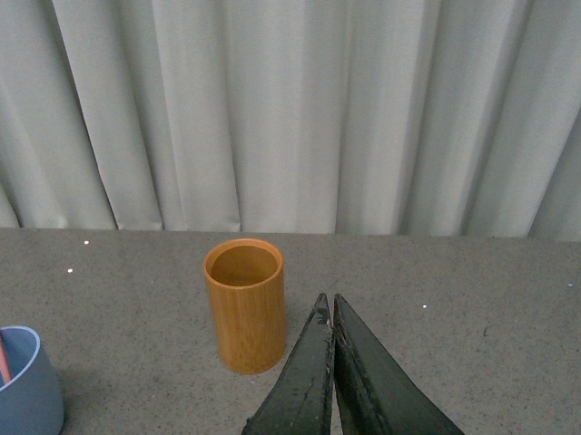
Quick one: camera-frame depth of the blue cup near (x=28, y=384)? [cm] 29.5 cm.
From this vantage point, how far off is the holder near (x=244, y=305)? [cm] 34.5 cm.
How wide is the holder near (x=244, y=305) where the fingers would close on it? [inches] 3.1 in.
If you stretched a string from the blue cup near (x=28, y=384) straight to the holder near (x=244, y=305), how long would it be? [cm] 18.7 cm.
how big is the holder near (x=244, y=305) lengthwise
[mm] 150 mm.
